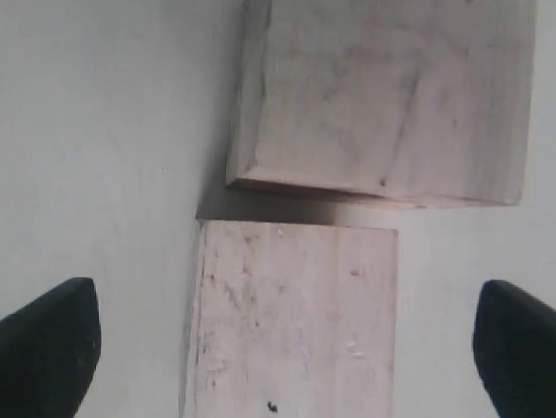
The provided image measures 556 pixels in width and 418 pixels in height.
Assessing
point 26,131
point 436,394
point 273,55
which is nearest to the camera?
point 273,55

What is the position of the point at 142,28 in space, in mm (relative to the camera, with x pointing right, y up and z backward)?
(-55, 73, -196)

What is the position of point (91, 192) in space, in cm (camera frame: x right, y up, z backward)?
(-7.2, 0.6, -19.2)

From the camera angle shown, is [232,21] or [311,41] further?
[232,21]

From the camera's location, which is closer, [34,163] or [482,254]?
[34,163]

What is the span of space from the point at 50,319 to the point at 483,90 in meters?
0.12

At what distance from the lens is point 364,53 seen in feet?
0.41

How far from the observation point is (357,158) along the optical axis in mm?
126

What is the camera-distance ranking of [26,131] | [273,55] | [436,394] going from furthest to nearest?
1. [436,394]
2. [26,131]
3. [273,55]

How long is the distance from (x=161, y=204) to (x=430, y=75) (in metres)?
0.12

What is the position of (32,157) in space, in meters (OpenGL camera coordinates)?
(-0.093, 0.020, -0.188)

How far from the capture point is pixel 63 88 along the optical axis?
7.51 inches

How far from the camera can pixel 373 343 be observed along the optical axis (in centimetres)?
14.4

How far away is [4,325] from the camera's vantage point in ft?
0.31

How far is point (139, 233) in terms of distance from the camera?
7.66 inches

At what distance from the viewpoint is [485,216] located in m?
0.22

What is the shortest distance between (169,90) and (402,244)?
0.12 m

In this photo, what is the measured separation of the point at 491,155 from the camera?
0.13 meters

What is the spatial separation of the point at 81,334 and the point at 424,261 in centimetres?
15.2

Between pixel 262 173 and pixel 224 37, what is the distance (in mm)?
99

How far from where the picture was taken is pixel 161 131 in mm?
197

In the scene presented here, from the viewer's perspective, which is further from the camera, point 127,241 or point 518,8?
point 127,241

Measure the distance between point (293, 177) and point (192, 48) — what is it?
10.2cm
